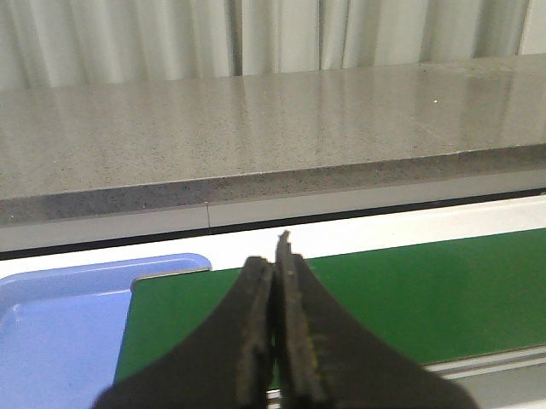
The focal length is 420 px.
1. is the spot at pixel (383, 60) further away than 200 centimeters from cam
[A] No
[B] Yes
[A] No
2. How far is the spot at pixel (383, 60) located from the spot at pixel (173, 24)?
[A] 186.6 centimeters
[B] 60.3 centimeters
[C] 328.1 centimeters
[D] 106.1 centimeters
[B] 60.3 centimeters
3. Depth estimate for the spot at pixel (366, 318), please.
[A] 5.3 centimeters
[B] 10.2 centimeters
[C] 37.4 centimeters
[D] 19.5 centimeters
[C] 37.4 centimeters
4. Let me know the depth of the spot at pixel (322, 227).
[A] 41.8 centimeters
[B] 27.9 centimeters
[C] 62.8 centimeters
[C] 62.8 centimeters
